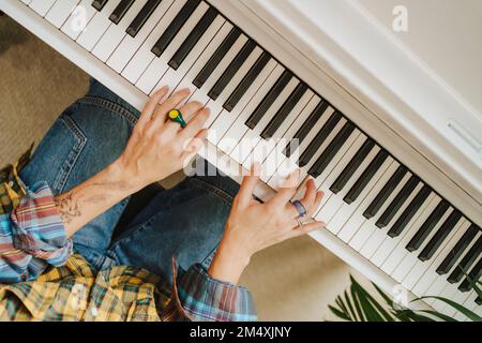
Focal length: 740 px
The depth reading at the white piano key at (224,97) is 1.056 m.
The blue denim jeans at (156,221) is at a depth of 1.228 m.
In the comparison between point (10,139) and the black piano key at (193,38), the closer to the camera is the black piano key at (193,38).
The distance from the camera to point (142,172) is 1.065 m.
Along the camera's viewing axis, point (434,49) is 1.020 m out.
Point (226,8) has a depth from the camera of 1.021 m.
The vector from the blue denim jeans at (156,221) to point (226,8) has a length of 0.391 m.
